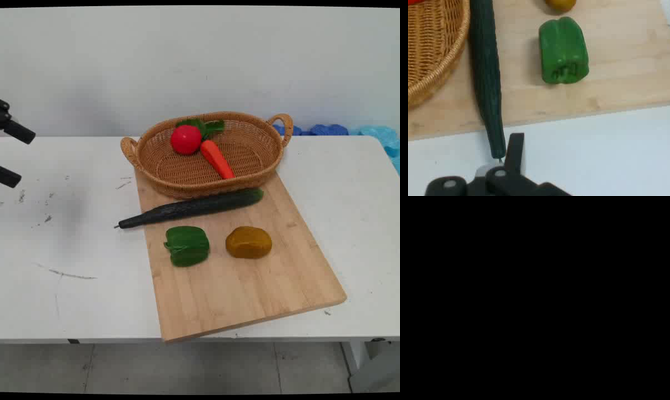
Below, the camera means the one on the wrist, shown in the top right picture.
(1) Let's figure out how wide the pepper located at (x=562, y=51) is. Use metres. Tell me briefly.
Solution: About 0.059m, judging by the image.
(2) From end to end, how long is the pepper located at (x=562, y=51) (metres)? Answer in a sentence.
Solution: It measures roughly 0.087m.
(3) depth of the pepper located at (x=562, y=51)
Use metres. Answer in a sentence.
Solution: That's 0.471m.
